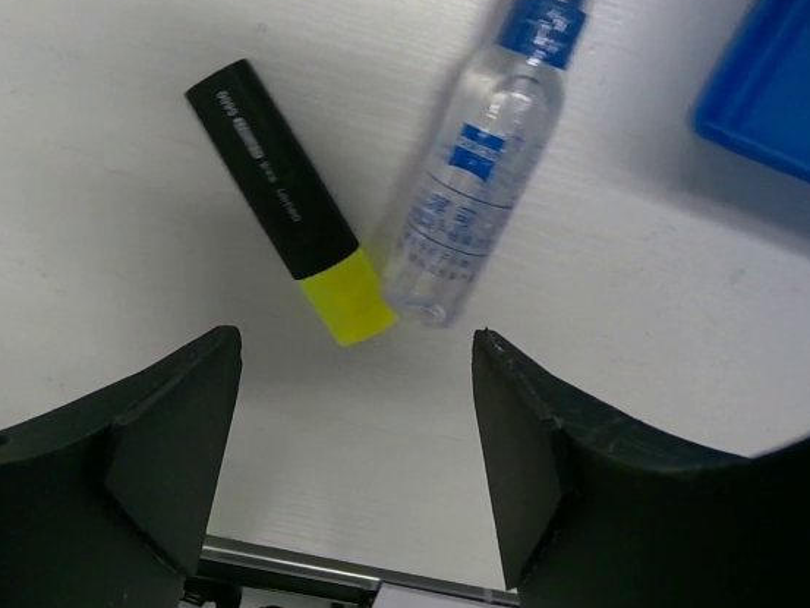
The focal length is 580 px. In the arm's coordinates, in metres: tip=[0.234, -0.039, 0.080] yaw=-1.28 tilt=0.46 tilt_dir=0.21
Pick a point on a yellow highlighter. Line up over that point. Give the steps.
Yellow highlighter: at (262, 154)
Where the gripper would land: (354, 254)
Gap right in the image ≈ -0.029 m
Gap up in the image ≈ 0.035 m
Image right, in the arm's axes = (cos(yaw), sin(yaw)) = (cos(-1.28), sin(-1.28)) = (0.287, -0.958)
Image up, in the arm's axes = (-sin(yaw), cos(yaw)) = (0.958, 0.287)
Move = gap right × image right + gap up × image up = -0.029 × (0.287, -0.958) + 0.035 × (0.958, 0.287) = (0.025, 0.038) m
Goal = tip + move = (0.234, -0.039) + (0.025, 0.038) = (0.259, -0.001) m
Distance to move = √(0.025² + 0.038²) = 0.045 m
Already lined up (within 0.02 m)? 0.045 ≥ 0.02, so no
